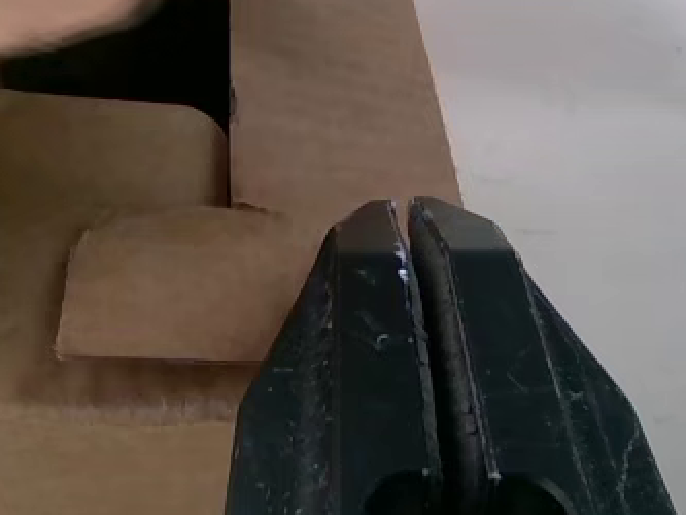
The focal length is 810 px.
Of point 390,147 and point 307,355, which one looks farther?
point 390,147

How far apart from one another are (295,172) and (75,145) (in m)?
0.03

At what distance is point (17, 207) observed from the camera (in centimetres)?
9.7

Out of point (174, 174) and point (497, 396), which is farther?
point (174, 174)

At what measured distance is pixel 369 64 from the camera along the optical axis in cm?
13.0

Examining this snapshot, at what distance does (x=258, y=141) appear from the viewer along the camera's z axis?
11.1 cm

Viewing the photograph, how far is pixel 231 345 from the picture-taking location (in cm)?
9.2

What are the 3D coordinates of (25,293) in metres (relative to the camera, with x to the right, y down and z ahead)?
(-0.036, 0.004, 0.092)

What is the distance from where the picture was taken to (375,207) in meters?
0.09

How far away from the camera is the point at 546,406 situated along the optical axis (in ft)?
0.21

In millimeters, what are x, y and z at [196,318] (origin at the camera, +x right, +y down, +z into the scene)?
(-16, 7, 92)

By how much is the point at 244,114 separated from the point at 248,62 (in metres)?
0.01

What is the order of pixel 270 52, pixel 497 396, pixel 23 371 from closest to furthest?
pixel 497 396, pixel 23 371, pixel 270 52

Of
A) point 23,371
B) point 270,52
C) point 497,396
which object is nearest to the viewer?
point 497,396

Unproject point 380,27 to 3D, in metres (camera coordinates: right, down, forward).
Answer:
(0.006, -0.039, 0.136)

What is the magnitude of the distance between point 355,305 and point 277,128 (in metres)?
0.05

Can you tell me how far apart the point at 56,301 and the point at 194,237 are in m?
0.02

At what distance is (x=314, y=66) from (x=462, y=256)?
5.8 cm

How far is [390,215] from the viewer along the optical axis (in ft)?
0.28

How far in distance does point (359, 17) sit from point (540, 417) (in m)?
0.09

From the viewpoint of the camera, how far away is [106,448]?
9.6 centimetres

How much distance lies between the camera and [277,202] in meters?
0.11

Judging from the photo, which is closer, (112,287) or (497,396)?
(497,396)
